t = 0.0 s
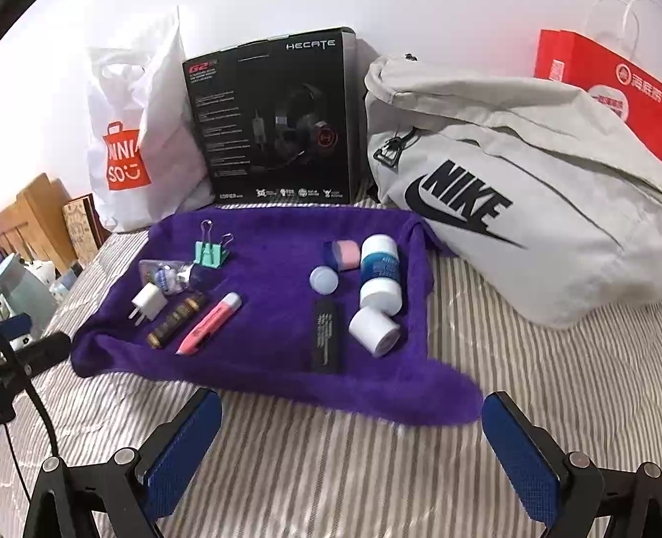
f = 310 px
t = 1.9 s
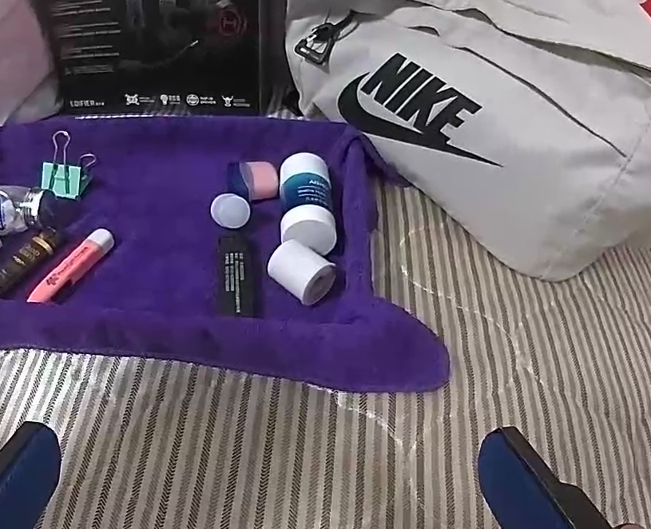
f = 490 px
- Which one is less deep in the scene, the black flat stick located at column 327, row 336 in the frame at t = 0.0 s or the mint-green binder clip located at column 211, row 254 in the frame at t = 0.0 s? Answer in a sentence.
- Of the mint-green binder clip located at column 211, row 254 in the frame at t = 0.0 s and the black flat stick located at column 327, row 336 in the frame at t = 0.0 s, the one nearer the lens is the black flat stick.
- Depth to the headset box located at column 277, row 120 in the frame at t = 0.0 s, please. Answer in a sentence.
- The distance between the lens and the headset box located at column 277, row 120 in the frame at t = 0.0 s is 34.8 cm.
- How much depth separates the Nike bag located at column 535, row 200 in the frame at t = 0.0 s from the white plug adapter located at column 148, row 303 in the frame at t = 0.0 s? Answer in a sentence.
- Along the viewing axis, the white plug adapter located at column 148, row 303 in the frame at t = 0.0 s lies beyond the Nike bag located at column 535, row 200 in the frame at t = 0.0 s by 8.1 cm.
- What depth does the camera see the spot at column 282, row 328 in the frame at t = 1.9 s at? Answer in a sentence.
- The distance between the camera and the spot at column 282, row 328 in the frame at t = 1.9 s comes out to 24.6 cm.
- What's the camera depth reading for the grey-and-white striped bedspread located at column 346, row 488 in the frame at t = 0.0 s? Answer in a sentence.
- The grey-and-white striped bedspread located at column 346, row 488 in the frame at t = 0.0 s lies at roughly 16.8 cm from the camera.
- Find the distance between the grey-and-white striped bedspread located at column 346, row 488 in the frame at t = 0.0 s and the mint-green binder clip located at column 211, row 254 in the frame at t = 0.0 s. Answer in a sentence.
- The Euclidean distance from the grey-and-white striped bedspread located at column 346, row 488 in the frame at t = 0.0 s to the mint-green binder clip located at column 211, row 254 in the frame at t = 0.0 s measures 27.8 cm.
